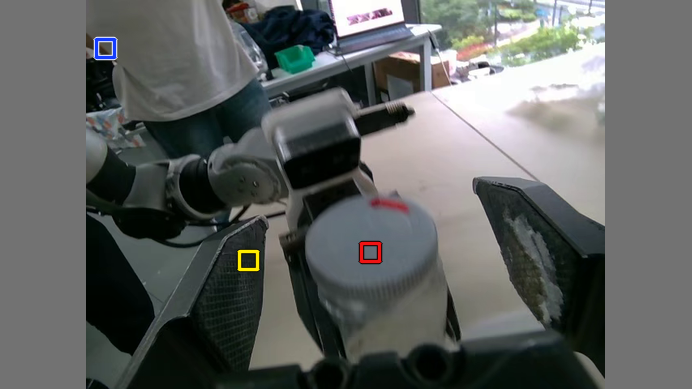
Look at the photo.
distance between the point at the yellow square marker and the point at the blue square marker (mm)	1130
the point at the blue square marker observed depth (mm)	897
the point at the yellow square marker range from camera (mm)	85
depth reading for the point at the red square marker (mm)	101
